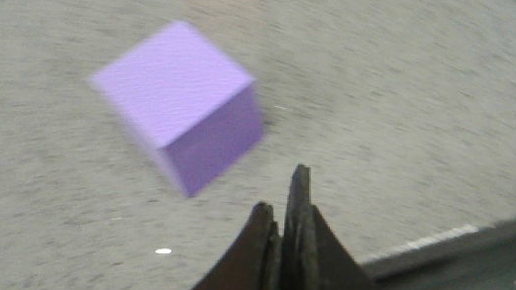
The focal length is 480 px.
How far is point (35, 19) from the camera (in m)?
0.360
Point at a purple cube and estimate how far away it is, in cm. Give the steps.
Pixel: (185, 101)
Opposite edges: (141, 43), (235, 159)
Size in pixels = √((235 - 141)² + (159 - 43)²) = 149 px
True size ≈ 8.2 cm
Distance from the camera = focal length × true size / size in pixels = 480 × 8.2 / 149 = 26.4 cm
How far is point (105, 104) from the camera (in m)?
0.316
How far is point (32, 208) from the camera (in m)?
0.278
